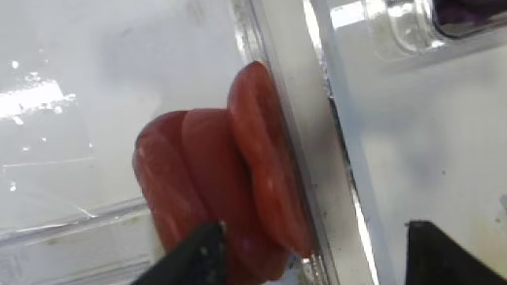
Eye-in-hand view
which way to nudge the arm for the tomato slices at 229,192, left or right left
